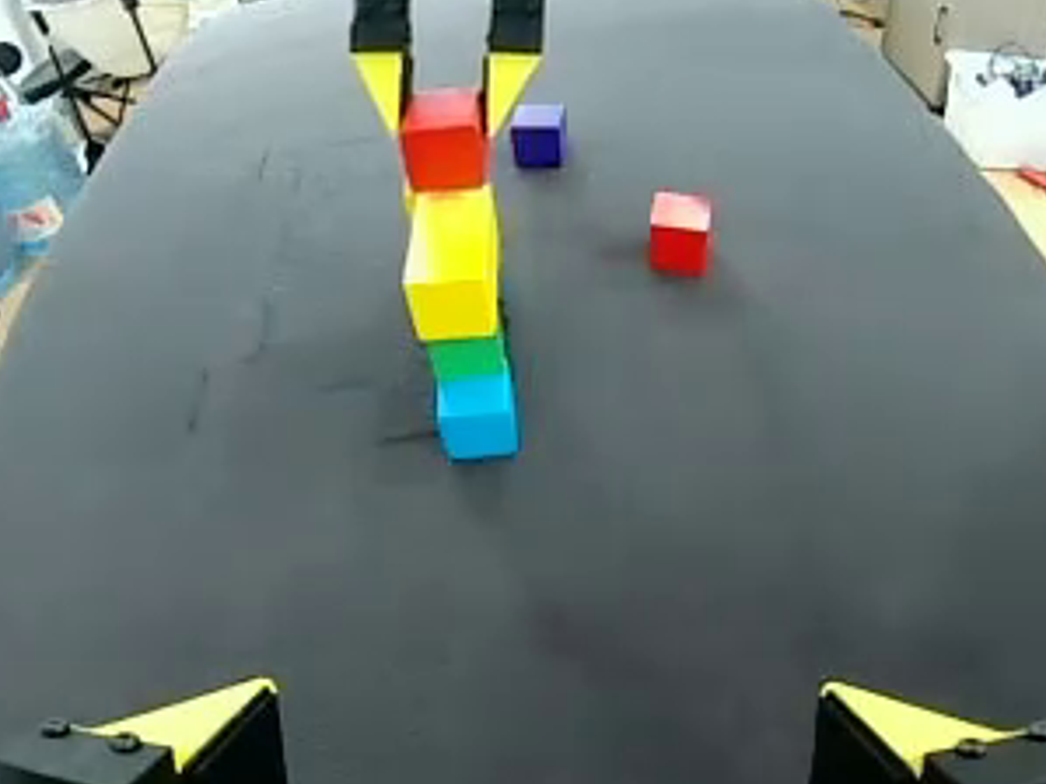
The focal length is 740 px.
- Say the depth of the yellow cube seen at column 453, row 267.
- Estimated at 26.6 cm.
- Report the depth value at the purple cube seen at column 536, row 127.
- Roughly 42.7 cm.
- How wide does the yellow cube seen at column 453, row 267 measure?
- It measures about 3.4 cm.
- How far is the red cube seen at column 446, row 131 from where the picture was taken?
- About 26.4 cm from the camera.
